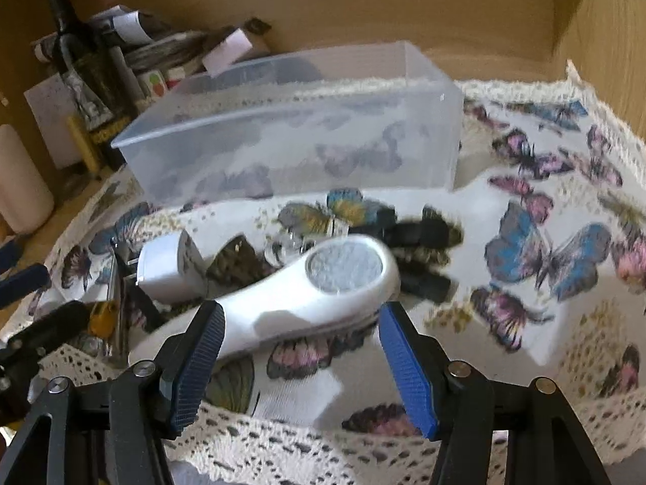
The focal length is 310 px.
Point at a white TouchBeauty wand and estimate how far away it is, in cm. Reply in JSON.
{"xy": [337, 288], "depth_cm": 13.1}
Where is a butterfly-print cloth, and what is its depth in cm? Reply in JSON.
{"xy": [534, 283], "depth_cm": 13.8}
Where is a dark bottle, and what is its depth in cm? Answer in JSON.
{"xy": [82, 59], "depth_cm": 25.9}
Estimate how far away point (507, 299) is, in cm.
13.8
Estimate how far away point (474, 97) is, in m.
0.306
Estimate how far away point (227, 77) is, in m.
0.317
